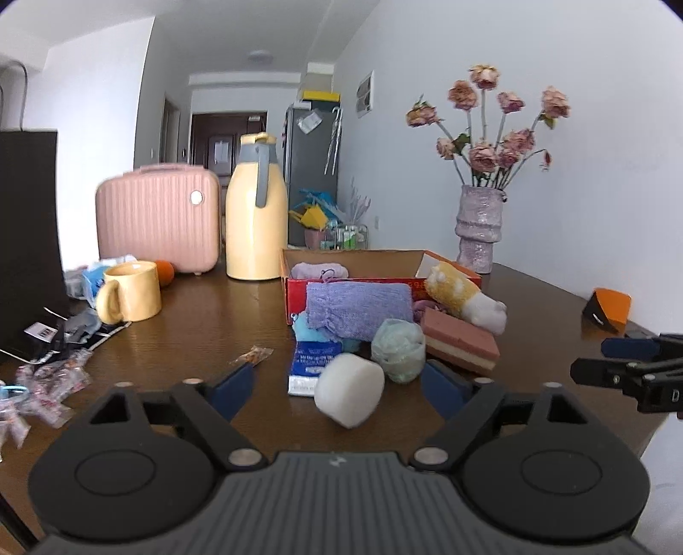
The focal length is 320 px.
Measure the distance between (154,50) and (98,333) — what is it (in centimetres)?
321.2

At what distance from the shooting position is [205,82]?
3630 mm

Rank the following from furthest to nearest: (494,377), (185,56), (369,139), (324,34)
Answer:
(185,56), (324,34), (369,139), (494,377)

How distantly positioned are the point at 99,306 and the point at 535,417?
1.586 feet

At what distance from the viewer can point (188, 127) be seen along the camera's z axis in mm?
3992

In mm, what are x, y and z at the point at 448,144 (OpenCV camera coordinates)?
(303, -392, 790)

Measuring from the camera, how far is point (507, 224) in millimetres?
956

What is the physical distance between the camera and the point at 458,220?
83.4 cm

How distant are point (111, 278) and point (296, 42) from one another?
3616 mm

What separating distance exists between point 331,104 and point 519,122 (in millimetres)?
2665

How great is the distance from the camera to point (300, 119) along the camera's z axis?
289.9 cm

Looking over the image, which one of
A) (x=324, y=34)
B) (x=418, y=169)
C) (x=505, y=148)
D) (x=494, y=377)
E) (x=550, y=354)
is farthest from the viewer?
(x=324, y=34)

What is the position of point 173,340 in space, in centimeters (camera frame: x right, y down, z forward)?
(-22.4, 7.3, 38.5)

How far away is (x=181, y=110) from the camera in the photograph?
137.58 inches

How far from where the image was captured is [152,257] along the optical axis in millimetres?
616

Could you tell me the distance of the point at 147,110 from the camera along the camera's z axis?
232.1 cm

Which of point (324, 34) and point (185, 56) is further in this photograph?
point (185, 56)

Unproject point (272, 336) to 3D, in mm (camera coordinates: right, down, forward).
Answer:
(-92, 68, 423)

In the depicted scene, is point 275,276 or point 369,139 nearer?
point 275,276

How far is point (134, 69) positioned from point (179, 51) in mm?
1132

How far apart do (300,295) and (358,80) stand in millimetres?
2684

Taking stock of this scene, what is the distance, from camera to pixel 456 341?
340 mm

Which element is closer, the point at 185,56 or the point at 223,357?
the point at 223,357
